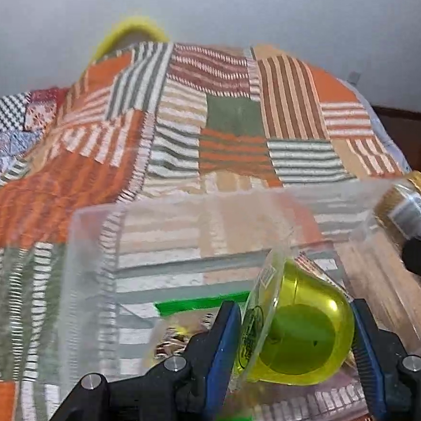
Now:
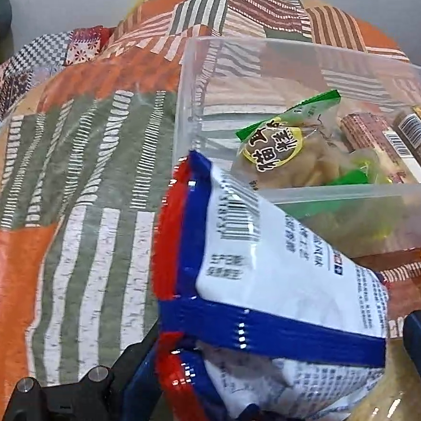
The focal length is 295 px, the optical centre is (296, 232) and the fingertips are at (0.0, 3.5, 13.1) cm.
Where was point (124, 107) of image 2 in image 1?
[45, 262]
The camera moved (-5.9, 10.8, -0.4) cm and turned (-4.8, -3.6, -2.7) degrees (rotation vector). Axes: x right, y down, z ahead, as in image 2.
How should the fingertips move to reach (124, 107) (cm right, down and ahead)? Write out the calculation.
Same point in image 1: (45, 262)
Lens distortion: too large to triangulate
Depth by eye ≈ 20.4 cm
Right of the camera ≈ -14.7 cm
Down from the camera ≈ -10.7 cm
Offset = (right, down, depth) - fingertips = (-14.7, -10.7, 20.4) - (0.0, 3.5, 13.1) = (-14.7, -14.2, 7.3) cm
Between the fingers? no
